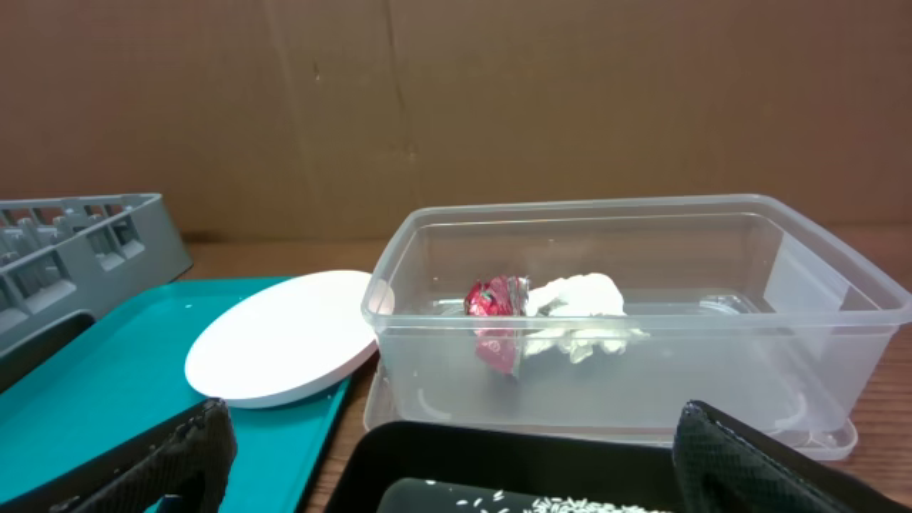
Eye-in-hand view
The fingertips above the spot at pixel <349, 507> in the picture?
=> yep
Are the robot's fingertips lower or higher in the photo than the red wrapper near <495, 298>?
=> lower
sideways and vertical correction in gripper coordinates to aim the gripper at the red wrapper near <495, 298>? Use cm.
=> right by 3.6 cm / down by 13.3 cm
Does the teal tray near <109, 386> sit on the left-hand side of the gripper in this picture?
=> yep
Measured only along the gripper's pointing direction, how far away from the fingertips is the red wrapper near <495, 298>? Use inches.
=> 11.1 in
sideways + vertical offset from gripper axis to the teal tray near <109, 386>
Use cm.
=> left by 30.7 cm / down by 20.5 cm
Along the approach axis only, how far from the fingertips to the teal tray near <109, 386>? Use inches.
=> 9.8 in
